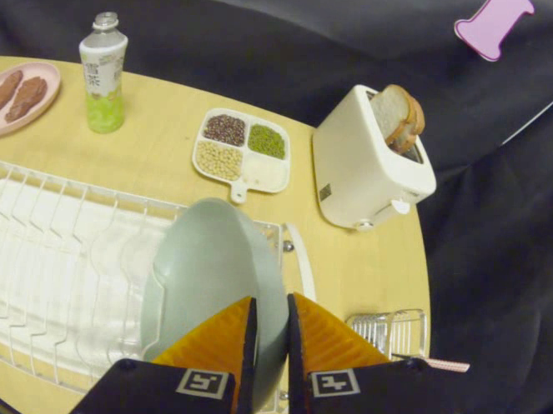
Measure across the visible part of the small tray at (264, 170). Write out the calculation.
Physical span ≈ 17.5 cm
Edge pixels: (194, 145), (289, 171)
Span in pixels = √((289 - 194)² + (171 - 145)²) = 98 px
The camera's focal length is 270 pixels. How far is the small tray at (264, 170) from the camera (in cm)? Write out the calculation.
Distance = focal length × physical span / span in pixels = 270 × 17.5 / 98 = 48.2 cm
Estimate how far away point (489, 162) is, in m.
0.685
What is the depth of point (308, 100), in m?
0.608
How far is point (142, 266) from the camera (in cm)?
29.2
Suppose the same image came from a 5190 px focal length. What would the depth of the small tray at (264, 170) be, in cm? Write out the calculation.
Distance = focal length × physical span / span in pixels = 5190 × 17.5 / 98 = 926.8 cm
